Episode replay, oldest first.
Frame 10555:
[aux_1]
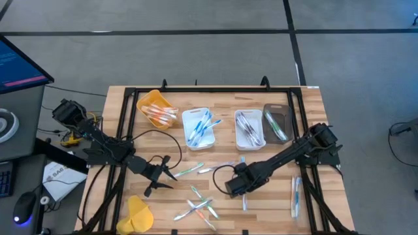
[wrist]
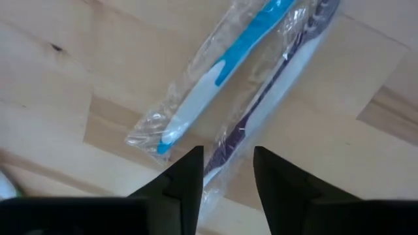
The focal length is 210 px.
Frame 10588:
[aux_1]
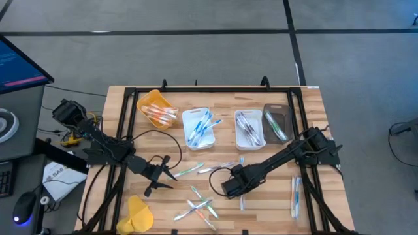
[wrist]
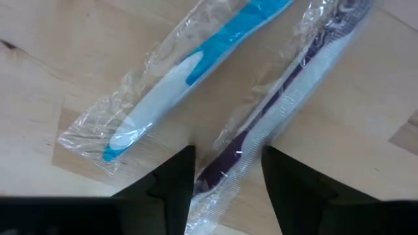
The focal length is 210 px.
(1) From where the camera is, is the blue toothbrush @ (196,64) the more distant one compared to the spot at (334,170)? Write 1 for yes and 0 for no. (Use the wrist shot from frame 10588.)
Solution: 0
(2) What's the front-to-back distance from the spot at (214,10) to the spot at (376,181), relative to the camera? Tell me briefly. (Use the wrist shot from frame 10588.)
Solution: The gap is 3.1 centimetres.
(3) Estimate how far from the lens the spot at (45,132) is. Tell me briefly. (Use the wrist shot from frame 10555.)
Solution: The depth is 14.3 centimetres.
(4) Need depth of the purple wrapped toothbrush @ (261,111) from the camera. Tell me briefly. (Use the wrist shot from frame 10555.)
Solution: Depth: 12.5 centimetres.
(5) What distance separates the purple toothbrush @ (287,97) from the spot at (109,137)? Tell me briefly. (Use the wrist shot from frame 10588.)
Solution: Around 7.4 centimetres, point to point.
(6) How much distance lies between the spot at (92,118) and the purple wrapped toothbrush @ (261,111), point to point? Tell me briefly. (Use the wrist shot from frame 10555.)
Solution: 10.7 centimetres
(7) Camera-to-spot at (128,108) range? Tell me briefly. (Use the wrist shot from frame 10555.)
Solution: I'd estimate 13.2 centimetres.
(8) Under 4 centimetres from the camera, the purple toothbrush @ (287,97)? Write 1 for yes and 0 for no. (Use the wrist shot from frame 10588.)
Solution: 0
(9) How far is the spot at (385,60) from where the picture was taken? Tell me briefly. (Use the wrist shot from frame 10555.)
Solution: Close to 11.0 centimetres.
